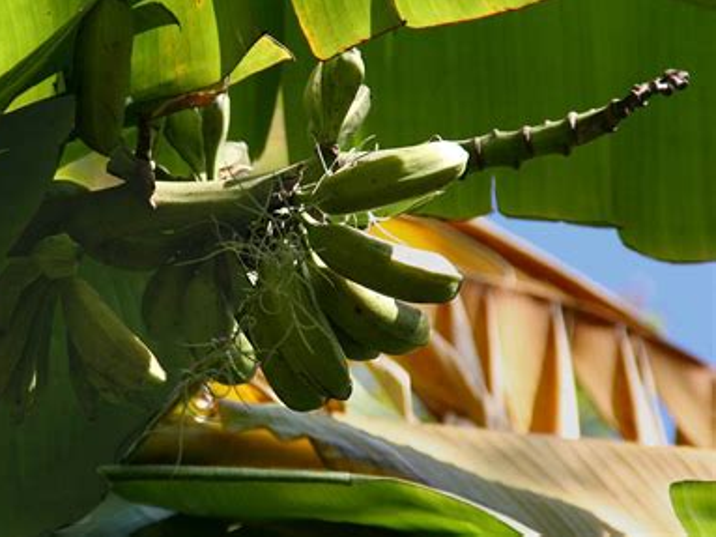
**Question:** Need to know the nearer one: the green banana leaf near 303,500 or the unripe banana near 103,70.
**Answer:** The unripe banana

